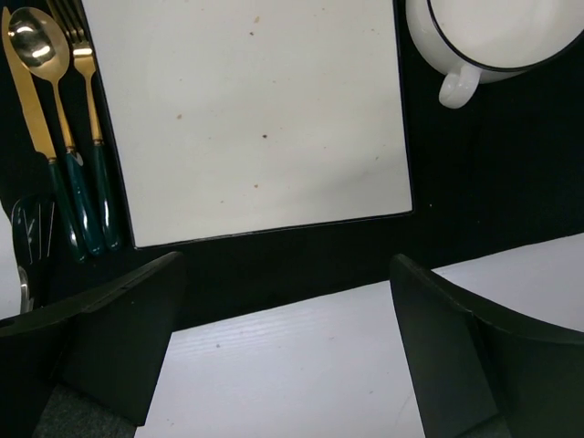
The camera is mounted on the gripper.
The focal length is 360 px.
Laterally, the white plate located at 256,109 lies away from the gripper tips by 1 inch left.
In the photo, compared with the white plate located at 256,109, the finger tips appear lower.
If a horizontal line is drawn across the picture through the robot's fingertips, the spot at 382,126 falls above it.
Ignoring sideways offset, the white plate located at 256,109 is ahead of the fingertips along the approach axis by 6 inches.
